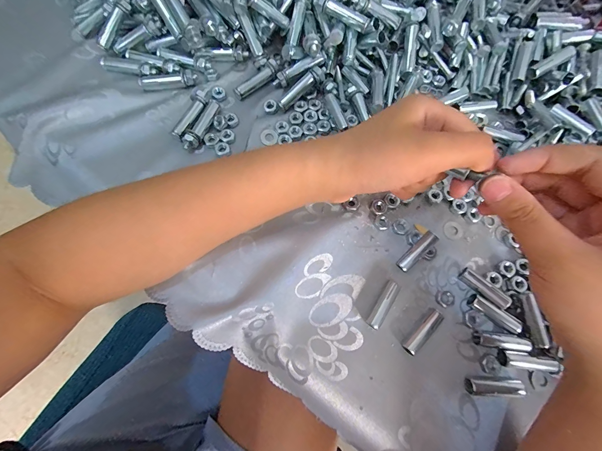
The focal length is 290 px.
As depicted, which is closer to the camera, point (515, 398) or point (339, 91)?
point (515, 398)

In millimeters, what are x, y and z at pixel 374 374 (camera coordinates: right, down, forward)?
(55, 112, 215)

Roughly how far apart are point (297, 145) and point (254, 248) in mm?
97

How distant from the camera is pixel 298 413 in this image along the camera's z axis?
0.27 m

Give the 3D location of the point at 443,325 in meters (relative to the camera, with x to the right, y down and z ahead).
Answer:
(0.112, 0.079, 0.227)

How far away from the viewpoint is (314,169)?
0.562ft

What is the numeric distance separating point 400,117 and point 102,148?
0.843 ft

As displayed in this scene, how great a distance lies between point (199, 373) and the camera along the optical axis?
36.0 centimetres

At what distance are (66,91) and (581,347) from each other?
430 millimetres

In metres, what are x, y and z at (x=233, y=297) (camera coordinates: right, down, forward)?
(-0.053, 0.057, 0.226)

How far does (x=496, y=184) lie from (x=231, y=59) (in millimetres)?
269

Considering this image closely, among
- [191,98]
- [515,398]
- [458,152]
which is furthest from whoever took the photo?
[191,98]

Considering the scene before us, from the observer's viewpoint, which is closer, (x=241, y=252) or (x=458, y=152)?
(x=458, y=152)

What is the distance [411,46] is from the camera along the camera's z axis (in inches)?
10.73

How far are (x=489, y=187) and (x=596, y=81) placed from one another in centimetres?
22.4

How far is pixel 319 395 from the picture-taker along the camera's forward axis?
213 millimetres

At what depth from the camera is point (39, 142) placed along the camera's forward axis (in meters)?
0.26

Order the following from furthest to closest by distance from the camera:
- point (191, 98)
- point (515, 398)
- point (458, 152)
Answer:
point (191, 98)
point (515, 398)
point (458, 152)

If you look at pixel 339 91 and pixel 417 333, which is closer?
pixel 417 333

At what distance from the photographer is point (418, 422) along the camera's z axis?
206 mm

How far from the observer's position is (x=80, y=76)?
27.8 centimetres

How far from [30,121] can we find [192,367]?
1.033ft

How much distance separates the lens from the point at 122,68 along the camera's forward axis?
0.28 meters
